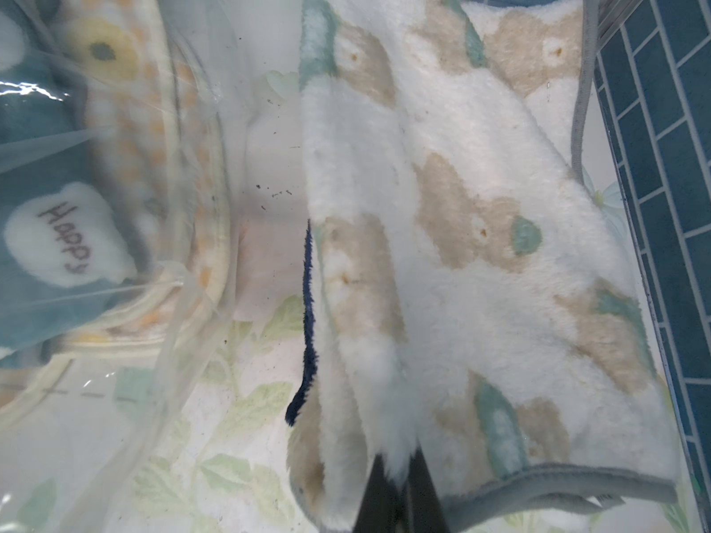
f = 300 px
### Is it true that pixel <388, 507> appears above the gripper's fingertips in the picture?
No.

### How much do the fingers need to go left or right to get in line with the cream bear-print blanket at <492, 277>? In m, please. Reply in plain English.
To line the gripper up with the cream bear-print blanket at <492, 277>, it needs to move 0.06 m right.

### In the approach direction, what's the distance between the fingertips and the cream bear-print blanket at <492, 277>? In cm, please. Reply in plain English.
The approach depth from the fingertips to the cream bear-print blanket at <492, 277> is about 9 cm.

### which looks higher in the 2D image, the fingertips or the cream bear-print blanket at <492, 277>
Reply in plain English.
In the 2D image, the cream bear-print blanket at <492, 277> appears higher than the fingertips.

